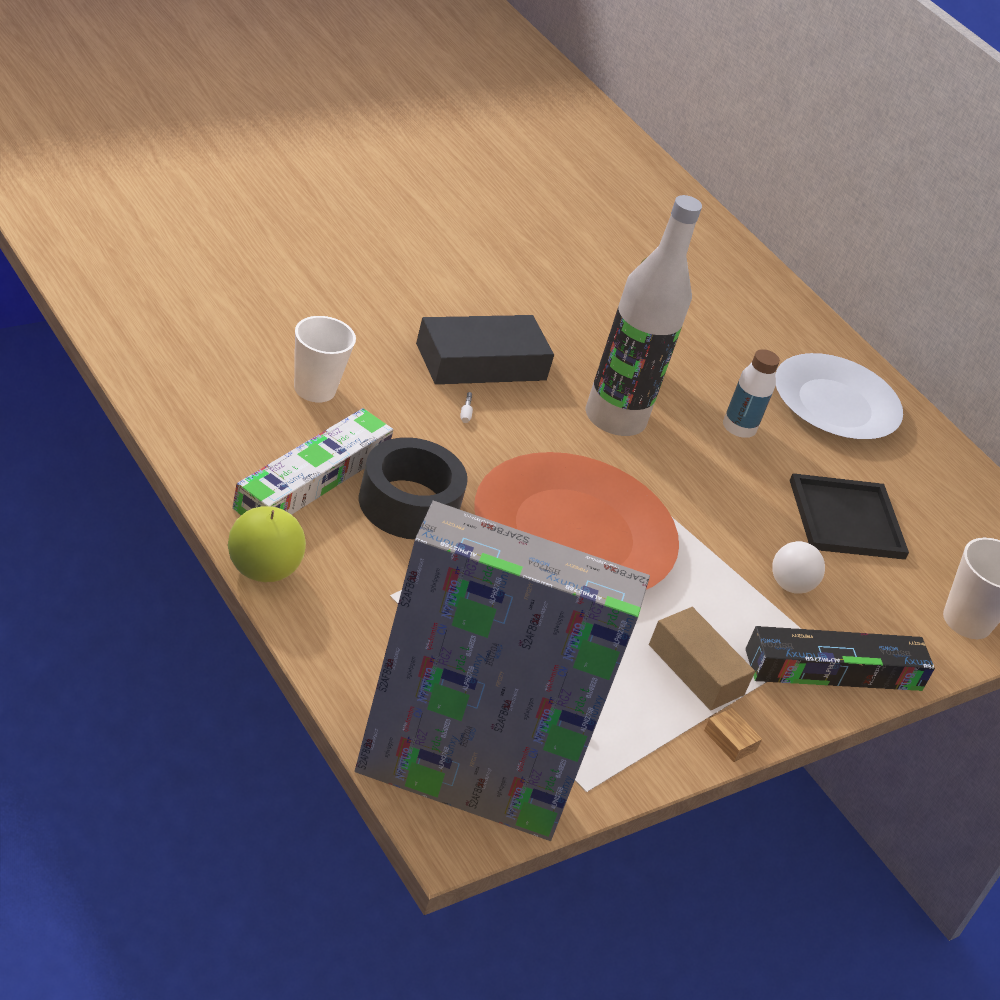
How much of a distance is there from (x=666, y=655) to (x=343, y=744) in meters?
0.36

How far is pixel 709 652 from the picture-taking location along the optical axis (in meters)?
1.80

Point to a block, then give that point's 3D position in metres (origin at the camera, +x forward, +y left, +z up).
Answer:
(733, 734), at (1.753, -0.229, -0.230)

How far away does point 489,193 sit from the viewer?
243.1 centimetres

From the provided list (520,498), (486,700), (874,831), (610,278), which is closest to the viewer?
(486,700)

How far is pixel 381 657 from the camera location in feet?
5.75

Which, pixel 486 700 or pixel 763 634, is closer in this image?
pixel 486 700

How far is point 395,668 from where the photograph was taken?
1.54 meters

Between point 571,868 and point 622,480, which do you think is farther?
point 571,868

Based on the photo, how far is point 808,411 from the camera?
2208 millimetres

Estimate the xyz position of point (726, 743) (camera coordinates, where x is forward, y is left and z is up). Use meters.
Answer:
(1.752, -0.222, -0.239)

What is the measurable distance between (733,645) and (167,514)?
1.18 metres

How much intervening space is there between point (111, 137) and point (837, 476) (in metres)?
1.03

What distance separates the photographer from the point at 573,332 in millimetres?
2232

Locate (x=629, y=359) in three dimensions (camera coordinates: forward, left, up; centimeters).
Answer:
(202.7, -14.7, 15.9)

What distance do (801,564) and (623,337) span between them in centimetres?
32.8

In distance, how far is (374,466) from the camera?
74.23 inches

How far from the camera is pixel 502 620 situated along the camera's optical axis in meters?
1.48
